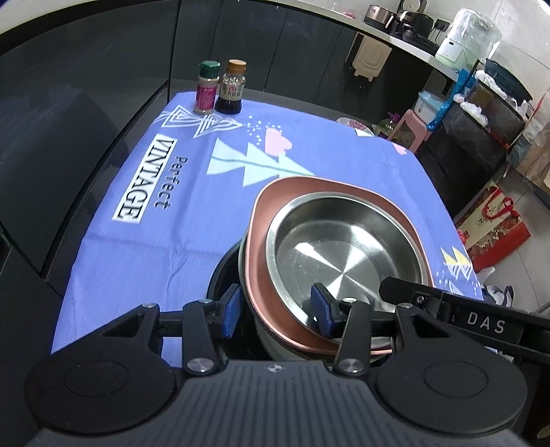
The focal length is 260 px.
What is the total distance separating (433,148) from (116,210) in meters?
1.250

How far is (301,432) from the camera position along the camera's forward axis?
3.9cm

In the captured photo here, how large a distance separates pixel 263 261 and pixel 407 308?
0.280 ft

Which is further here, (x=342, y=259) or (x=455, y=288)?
(x=455, y=288)

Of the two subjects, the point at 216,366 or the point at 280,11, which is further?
the point at 280,11

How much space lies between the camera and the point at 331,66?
1.340 meters

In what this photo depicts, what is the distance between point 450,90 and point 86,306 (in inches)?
71.44

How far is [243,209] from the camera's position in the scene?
305 mm

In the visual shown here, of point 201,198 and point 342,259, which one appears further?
point 201,198

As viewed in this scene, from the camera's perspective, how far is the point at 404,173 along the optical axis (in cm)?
48.1

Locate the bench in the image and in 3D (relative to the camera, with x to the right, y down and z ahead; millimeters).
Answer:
[193, 220], at (-90, -10, 275)

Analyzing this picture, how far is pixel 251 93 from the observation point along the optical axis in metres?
1.505

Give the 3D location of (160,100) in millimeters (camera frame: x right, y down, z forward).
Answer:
(-361, -407, 680)

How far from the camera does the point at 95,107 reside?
336 mm

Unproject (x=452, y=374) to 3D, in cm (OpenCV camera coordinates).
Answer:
(4.6, 3.7, 4.7)

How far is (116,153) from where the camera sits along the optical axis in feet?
1.572

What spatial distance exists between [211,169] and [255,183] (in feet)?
0.206

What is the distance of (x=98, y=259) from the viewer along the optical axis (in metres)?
0.213
